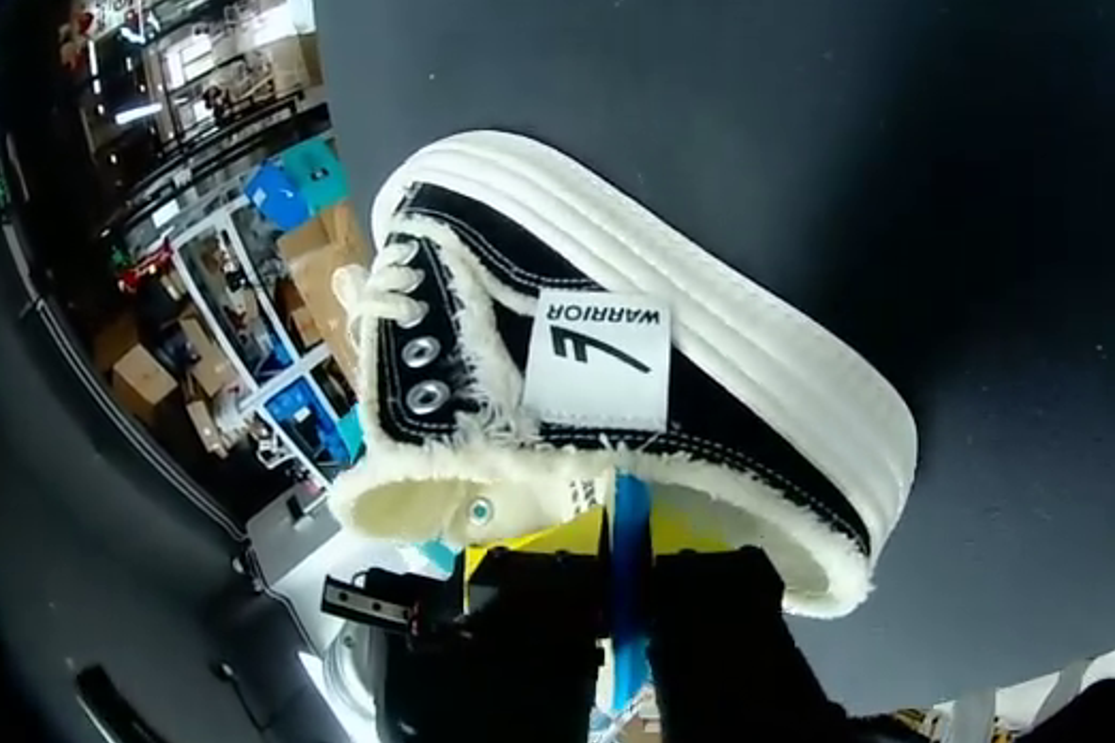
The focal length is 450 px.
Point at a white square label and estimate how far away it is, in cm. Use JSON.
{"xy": [601, 342], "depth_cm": 11.2}
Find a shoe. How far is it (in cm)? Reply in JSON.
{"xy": [787, 447], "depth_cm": 10.2}
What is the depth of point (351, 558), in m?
2.796
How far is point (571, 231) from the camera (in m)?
0.133
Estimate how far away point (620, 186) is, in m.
0.145
